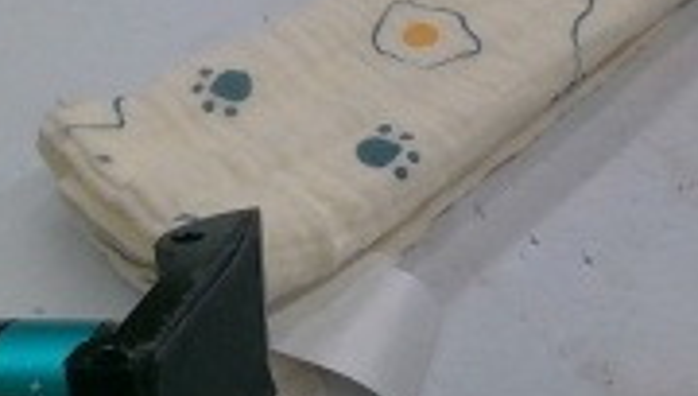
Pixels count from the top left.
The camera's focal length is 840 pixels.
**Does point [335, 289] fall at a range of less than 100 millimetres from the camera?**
no

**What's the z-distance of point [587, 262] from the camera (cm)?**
about 20.6 centimetres

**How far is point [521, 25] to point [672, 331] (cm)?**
about 9.2 centimetres

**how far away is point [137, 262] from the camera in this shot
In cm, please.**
about 18.9 centimetres

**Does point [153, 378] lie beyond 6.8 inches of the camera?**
no

